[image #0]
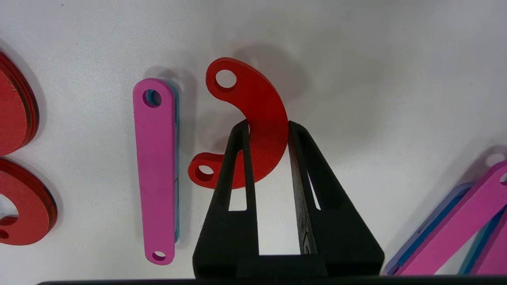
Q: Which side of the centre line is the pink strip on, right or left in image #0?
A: Left
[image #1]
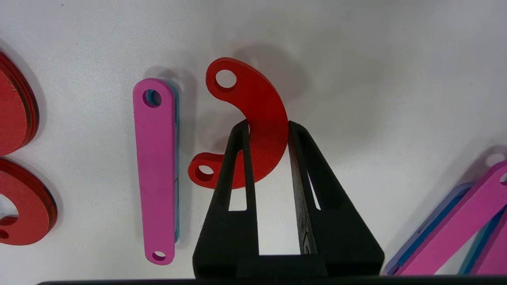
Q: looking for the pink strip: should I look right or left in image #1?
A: Left
